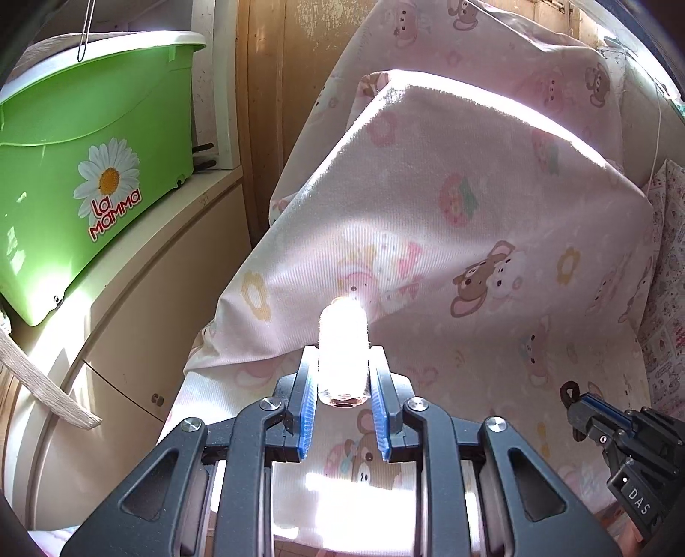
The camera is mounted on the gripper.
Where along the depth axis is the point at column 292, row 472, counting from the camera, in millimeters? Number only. 143
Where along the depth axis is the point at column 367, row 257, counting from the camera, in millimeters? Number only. 168
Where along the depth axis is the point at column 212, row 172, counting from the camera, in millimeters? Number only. 430
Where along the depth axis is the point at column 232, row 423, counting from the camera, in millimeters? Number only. 73
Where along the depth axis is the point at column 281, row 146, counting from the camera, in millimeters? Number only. 567
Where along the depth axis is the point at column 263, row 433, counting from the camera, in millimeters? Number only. 67
